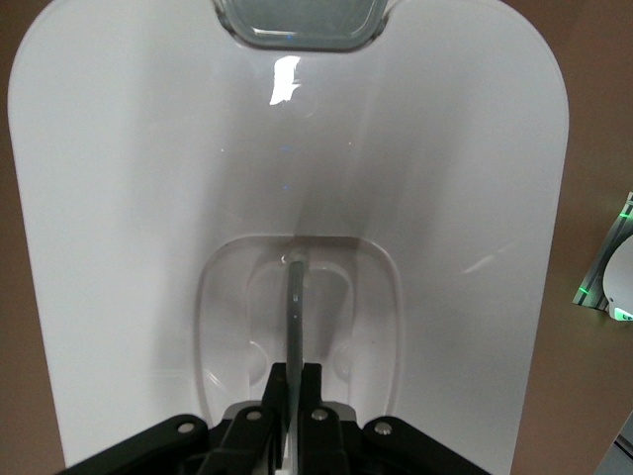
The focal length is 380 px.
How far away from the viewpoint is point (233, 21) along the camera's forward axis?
0.16m

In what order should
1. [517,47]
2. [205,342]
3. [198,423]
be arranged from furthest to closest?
[205,342] > [517,47] > [198,423]

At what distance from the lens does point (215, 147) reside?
17.4 centimetres

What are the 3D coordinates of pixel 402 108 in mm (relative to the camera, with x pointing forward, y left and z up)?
(174, -38, 61)

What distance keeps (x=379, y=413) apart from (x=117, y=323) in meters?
0.15

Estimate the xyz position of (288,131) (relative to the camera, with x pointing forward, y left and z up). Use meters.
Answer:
(0.174, 0.014, 0.050)

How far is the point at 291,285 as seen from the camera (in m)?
0.18

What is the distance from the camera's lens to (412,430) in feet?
0.36

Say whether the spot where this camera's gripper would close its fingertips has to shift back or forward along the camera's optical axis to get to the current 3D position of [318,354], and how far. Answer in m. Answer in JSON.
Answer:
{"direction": "forward", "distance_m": 0.034}

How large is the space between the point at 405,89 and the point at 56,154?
15.4cm

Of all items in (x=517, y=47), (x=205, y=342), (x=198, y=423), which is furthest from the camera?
(x=205, y=342)

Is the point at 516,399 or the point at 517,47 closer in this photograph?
the point at 517,47

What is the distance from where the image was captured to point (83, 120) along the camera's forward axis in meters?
0.16

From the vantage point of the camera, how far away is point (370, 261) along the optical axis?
200mm

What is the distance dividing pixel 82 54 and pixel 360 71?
11.4 centimetres

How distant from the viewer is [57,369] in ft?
0.62

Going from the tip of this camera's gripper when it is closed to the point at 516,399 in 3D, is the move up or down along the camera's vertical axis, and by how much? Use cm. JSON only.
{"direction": "down", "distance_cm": 3.1}

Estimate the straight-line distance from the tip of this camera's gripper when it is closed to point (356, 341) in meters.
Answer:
0.05

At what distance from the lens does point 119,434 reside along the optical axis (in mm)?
200

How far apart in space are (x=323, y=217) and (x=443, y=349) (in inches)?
3.98

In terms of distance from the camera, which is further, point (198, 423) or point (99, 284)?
point (99, 284)

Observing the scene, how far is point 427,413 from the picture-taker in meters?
0.22

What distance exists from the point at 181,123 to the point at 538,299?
8.08 inches

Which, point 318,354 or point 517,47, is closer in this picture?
point 517,47

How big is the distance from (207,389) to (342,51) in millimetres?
178

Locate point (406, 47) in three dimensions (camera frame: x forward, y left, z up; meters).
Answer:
(0.166, -0.038, 0.084)

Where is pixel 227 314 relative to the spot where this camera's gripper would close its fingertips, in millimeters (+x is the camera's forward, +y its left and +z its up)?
(31, 36, 25)
